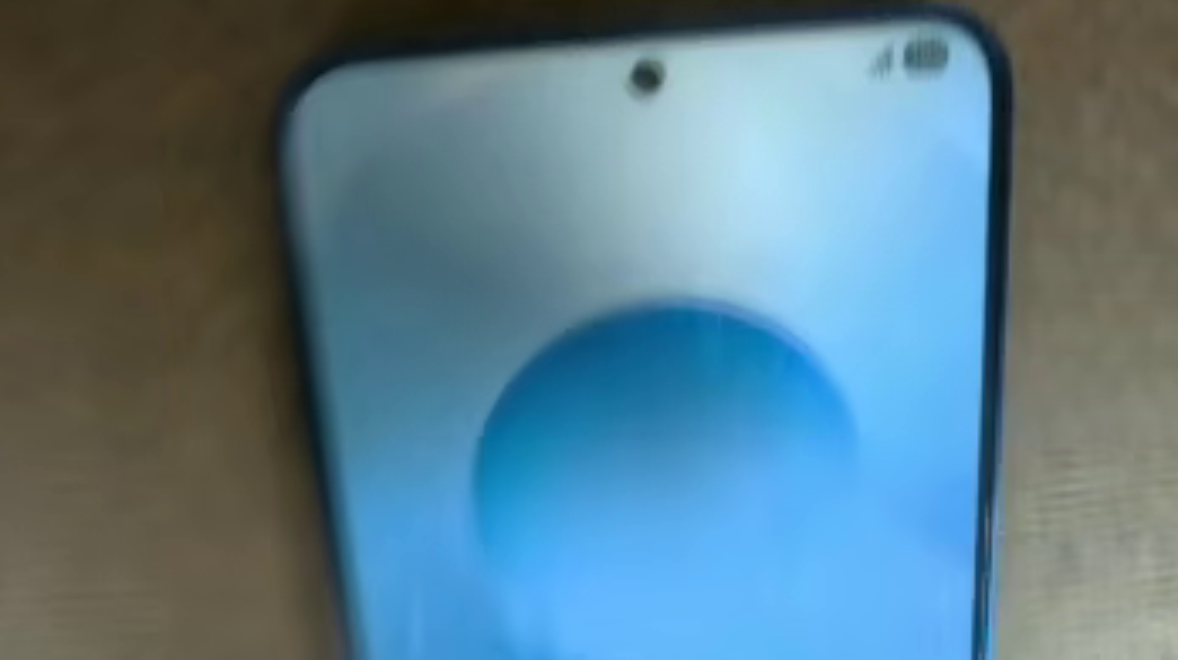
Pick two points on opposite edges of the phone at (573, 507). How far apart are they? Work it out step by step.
Real span ≈ 7.5 cm
Opposite edges: (333, 507), (990, 507)
Apparent span = 990 − 333 = 657 px
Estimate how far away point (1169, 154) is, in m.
0.127
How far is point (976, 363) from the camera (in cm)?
12.2
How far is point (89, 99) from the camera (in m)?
0.112
